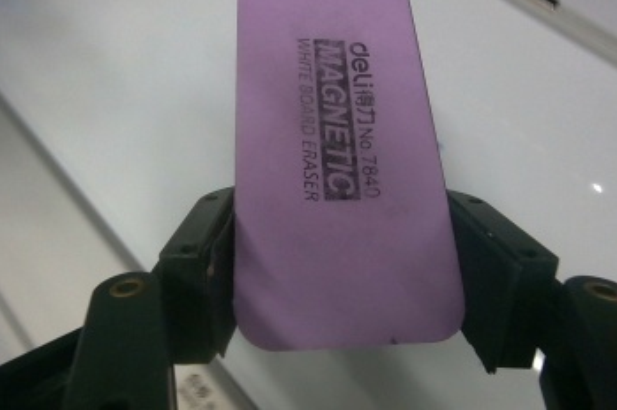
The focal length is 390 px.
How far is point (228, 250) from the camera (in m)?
0.075
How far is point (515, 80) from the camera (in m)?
0.190
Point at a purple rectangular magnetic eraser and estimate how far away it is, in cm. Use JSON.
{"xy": [349, 281], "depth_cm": 7.3}
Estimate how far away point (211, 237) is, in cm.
6.9
